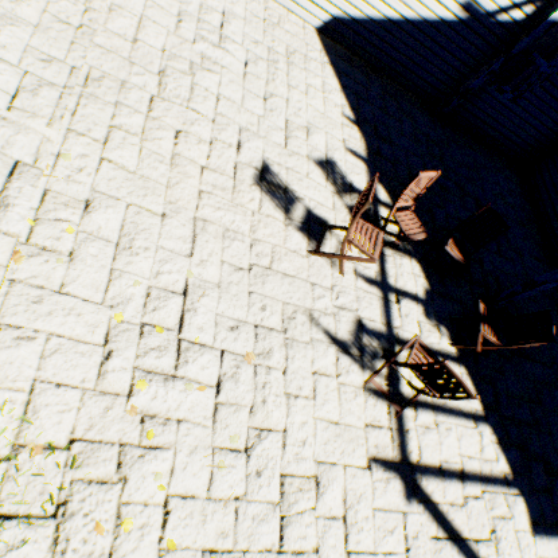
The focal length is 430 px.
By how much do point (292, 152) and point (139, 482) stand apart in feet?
15.7

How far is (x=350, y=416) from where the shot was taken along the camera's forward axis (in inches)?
191

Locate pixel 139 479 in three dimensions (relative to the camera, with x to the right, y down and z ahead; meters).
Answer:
(-1.14, 1.62, 3.35)

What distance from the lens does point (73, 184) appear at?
13.6ft

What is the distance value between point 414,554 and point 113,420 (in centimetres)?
348

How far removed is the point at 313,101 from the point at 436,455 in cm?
562

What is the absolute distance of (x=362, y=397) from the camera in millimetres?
5082

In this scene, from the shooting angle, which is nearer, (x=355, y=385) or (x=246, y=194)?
(x=355, y=385)

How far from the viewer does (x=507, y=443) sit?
20.5ft

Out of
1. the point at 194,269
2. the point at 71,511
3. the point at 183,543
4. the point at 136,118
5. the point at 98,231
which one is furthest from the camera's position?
the point at 136,118

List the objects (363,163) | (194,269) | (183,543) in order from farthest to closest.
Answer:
(363,163) > (194,269) > (183,543)

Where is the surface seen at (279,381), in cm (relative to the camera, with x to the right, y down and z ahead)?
(-1, 109, 452)

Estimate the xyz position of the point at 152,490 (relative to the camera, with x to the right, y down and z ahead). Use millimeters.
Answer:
(-1035, 1719, 3374)

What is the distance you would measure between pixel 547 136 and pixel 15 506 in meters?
12.2

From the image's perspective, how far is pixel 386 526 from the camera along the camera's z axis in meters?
4.50

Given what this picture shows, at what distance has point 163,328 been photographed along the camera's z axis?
13.2ft

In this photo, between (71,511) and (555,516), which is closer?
(71,511)

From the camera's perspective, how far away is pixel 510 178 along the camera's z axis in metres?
10.7

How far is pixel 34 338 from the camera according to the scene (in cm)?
336

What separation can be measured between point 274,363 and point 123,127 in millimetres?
3137

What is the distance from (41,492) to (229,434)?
1.60m

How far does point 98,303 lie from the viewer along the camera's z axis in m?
3.79

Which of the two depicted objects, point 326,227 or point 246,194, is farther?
point 326,227
